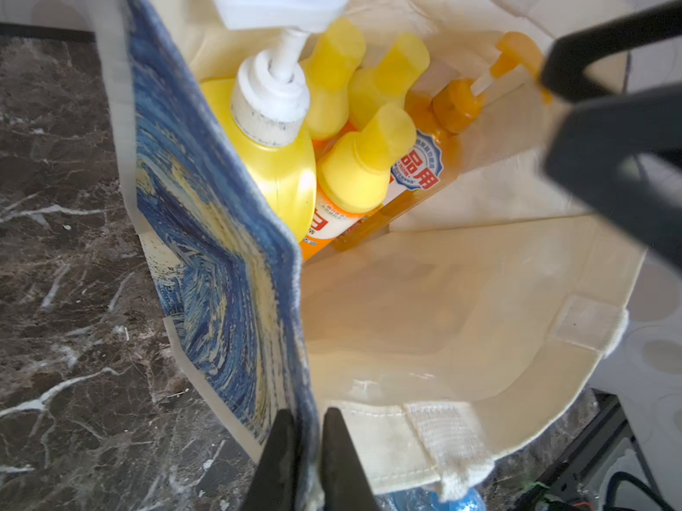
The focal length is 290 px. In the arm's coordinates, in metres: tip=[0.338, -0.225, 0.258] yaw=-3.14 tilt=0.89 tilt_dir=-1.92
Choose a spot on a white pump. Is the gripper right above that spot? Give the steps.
White pump: pixel (271, 96)
Going straight down, the gripper lands at: (217, 388)
Error right in the image ≈ -0.019 m, ignoring height (the point only appears right of the landing spot because of the viewpoint)
Error up in the image ≈ 0.117 m
Image right, in the arm's axes = (cos(yaw), sin(yaw)) = (cos(-3.14), sin(-3.14)) = (-1.000, -0.002)
Image up, in the arm's axes = (-sin(yaw), cos(yaw)) = (0.002, -1.000)
Move = error right × image right + error up × image up = -0.019 × (-1.000, -0.002) + 0.117 × (0.002, -1.000) = (0.019, -0.117) m
New position = tip + move = (0.338, -0.225) + (0.019, -0.117) = (0.357, -0.342) m
Distance to move = √(0.019² + (-0.117)²) = 0.119 m
Lined up (within 0.02 m)? 0.119 ≥ 0.02, so no
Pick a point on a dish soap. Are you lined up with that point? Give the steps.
Dish soap: pixel (352, 170)
Going straight down, the gripper lands at: (217, 388)
Error right in the image ≈ 0.044 m
Error up in the image ≈ 0.125 m
Image right, in the arm's axes = (cos(yaw), sin(yaw)) = (cos(-3.14), sin(-3.14)) = (-1.000, -0.002)
Image up, in the arm's axes = (-sin(yaw), cos(yaw)) = (0.002, -1.000)
Move = error right × image right + error up × image up = 0.044 × (-1.000, -0.002) + 0.125 × (0.002, -1.000) = (-0.044, -0.125) m
New position = tip + move = (0.338, -0.225) + (-0.044, -0.125) = (0.294, -0.350) m
Distance to move = √((-0.044)² + (-0.125)²) = 0.133 m
Lined up (within 0.02 m)? 0.133 ≥ 0.02, so no
